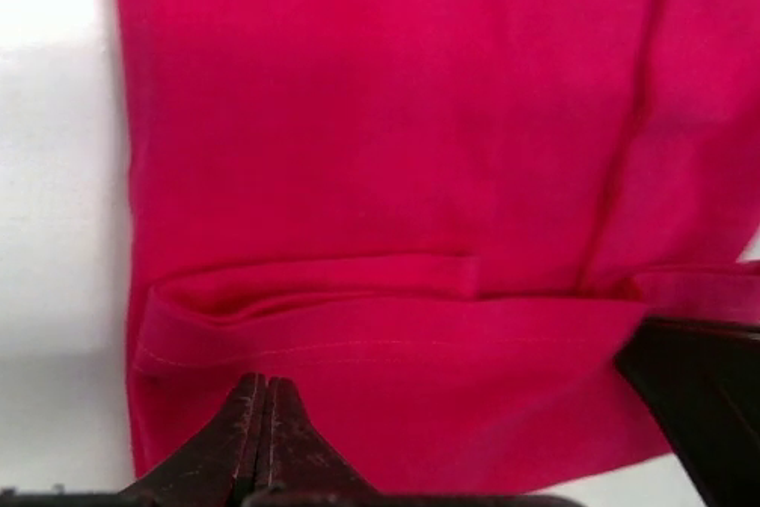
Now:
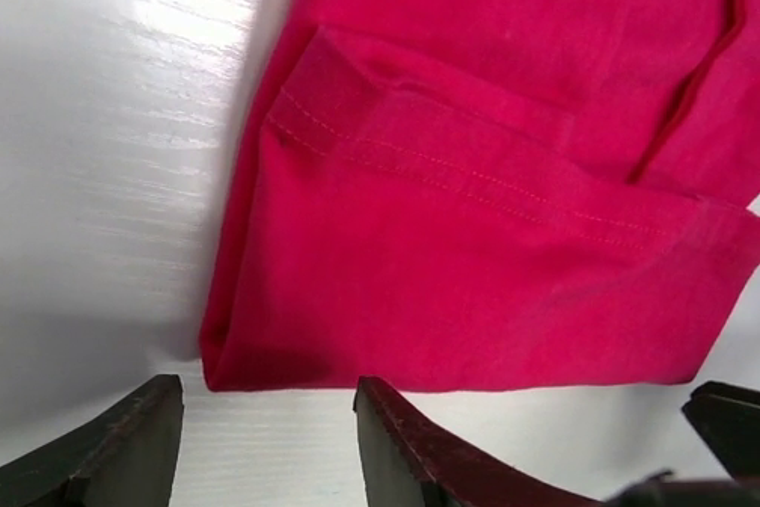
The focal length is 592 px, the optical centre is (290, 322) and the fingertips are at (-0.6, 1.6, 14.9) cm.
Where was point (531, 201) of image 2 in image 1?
[443, 347]
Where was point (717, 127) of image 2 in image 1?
[669, 195]
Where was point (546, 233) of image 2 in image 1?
[467, 369]
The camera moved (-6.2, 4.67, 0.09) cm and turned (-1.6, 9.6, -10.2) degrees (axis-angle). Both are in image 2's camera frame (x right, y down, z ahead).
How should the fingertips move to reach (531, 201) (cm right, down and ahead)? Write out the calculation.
Match in image 1: (443, 347)
Lens distortion: small
Without the rotation = (443, 347) rotated by (1.6, -9.6, 10.2) degrees = (336, 347)
Disparity in x = 336 - 531 = -195 px
Pixels from centre = 336 - 290 = 46 px
Depth = (focal length × move right - pixels from centre × move ahead) / disparity = (592 × (-6.2) - 46 × 0.09) / (-195) = (-3670.4 - 4.14) / (-195) = -3674.54 / (-195) = 18.8 cm
Right of the camera = (x - centre x) × depth / focal length = (531 - 290) × 18.8 / 592 = 7.7 cm
Down from the camera = (y - centre y) × depth / focal length = (201 - 322) × 18.8 / 592 = -3.8 cm
Offset = (right, down, depth) - fingertips = (7.7, -3.8, 18.8) - (-0.6, 1.6, 14.9) = (8.3, -5.4, 3.9) cm
If I closed now, would that point be between the fingertips? no
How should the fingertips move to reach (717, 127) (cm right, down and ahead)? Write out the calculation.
Match in image 1: (669, 195)
Lens distortion: small
Without the rotation = (669, 195) rotated by (1.6, -9.6, 10.2) degrees = (559, 245)
Disparity in x = 559 - 717 = -158 px
Pixels from centre = 559 - 290 = 269 px
Depth = (focal length × move right - pixels from centre × move ahead) / disparity = (592 × (-6.2) - 269 × 0.09) / (-158) = (-3670.4 - 24.21) / (-158) = -3694.61 / (-158) = 23.4 cm
Right of the camera ≈ 17.1 cm
Down from the camera ≈ -7.8 cm
Offset = (right, down, depth) - fingertips = (17.1, -7.8, 23.4) - (-0.6, 1.6, 14.9) = (17.7, -9.4, 8.5) cm
If I closed now, would that point be between the fingertips? no
